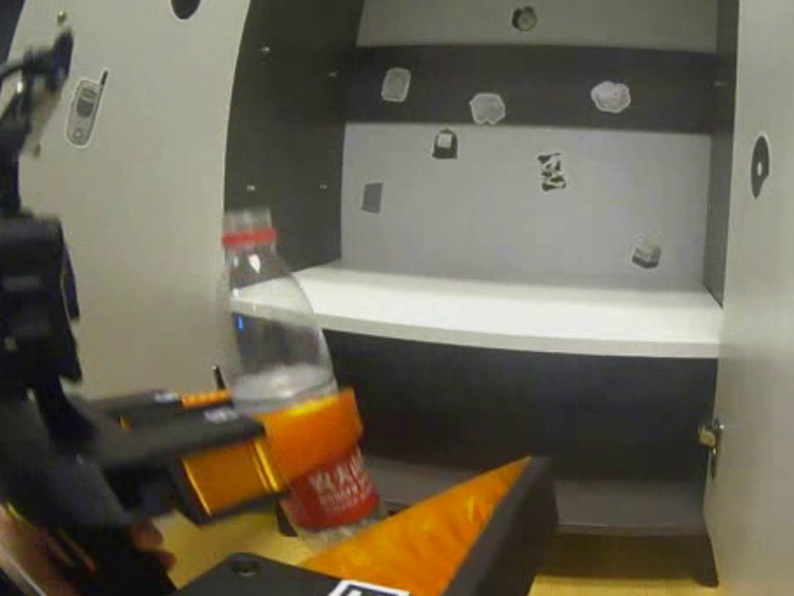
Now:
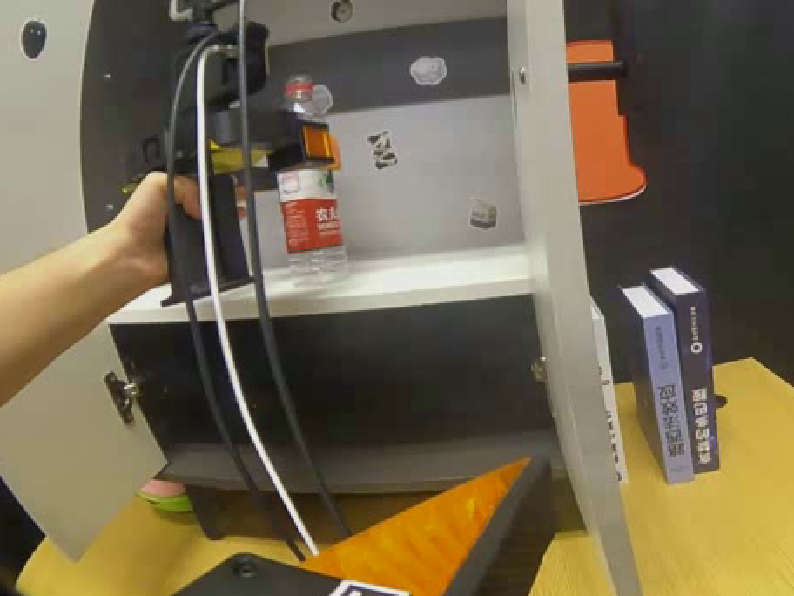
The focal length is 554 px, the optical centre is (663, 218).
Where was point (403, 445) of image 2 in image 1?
hidden
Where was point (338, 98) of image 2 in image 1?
[510, 110]
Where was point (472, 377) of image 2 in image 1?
[587, 413]
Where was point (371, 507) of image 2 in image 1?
hidden
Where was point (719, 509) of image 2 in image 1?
out of view
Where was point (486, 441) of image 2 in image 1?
[608, 484]
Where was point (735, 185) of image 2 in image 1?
out of view
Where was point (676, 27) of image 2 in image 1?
out of view
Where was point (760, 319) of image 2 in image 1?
out of view
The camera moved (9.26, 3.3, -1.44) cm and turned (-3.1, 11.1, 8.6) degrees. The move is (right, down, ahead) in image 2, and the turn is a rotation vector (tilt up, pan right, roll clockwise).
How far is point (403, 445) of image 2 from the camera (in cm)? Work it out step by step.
Same point in image 1: hidden, so can't triangulate
Estimated depth: about 61.8 cm
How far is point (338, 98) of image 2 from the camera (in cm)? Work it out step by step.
Same point in image 1: (510, 110)
Lens distortion: too large to triangulate
Estimated depth: about 66.5 cm
